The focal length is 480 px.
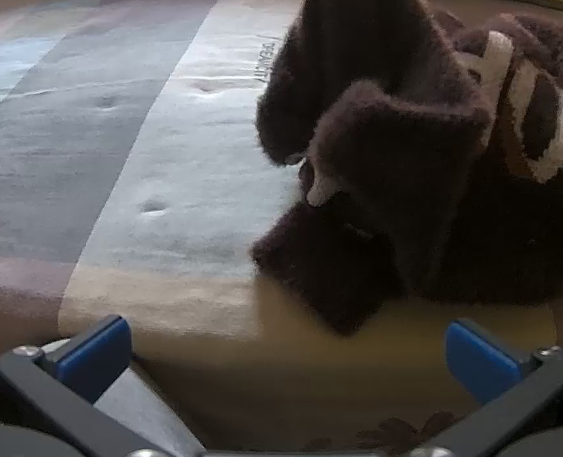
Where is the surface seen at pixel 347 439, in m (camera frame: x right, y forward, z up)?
(0.044, 0.308, -0.145)

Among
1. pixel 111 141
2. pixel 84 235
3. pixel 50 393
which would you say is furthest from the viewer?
pixel 111 141

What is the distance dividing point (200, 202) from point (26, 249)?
0.503 feet

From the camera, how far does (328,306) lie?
29.5 cm

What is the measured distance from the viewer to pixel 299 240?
12.69 inches

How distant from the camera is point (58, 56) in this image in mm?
637

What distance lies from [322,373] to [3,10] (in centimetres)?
103.2

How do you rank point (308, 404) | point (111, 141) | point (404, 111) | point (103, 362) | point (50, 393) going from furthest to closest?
point (111, 141)
point (308, 404)
point (404, 111)
point (103, 362)
point (50, 393)

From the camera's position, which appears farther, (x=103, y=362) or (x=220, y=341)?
(x=220, y=341)

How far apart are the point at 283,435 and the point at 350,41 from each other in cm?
25.5

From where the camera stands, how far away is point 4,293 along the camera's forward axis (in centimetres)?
32.6

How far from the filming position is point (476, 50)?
0.257m

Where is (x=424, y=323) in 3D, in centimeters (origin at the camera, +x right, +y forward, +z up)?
(8.6, 28.3, -5.8)

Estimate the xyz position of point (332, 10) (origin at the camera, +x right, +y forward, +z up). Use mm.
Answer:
(29, 257, 124)

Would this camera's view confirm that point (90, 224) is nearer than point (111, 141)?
Yes

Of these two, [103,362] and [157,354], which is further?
[157,354]

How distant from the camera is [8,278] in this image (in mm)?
337

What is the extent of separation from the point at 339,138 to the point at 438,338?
0.442ft

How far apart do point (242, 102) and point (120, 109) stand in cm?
14.0

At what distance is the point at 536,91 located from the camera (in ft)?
0.811

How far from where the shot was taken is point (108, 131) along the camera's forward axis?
0.483 meters

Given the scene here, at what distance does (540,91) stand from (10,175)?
469mm

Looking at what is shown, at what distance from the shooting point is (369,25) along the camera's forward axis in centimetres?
25.1
